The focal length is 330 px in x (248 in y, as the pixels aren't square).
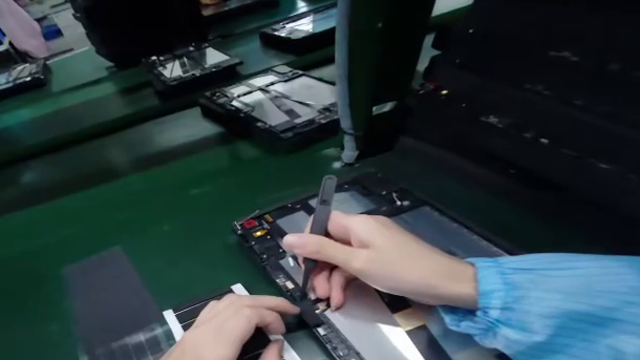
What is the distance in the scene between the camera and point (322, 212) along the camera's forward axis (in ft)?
0.773

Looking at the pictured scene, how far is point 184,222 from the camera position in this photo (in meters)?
0.337

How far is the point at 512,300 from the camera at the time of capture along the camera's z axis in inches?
6.78

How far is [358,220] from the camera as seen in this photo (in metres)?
0.222

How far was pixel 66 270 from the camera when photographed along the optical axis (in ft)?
0.851

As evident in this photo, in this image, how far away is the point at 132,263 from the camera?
0.277 meters

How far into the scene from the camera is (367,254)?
19.5cm

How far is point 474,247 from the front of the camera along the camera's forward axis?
0.874 ft

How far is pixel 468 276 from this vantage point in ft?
0.628
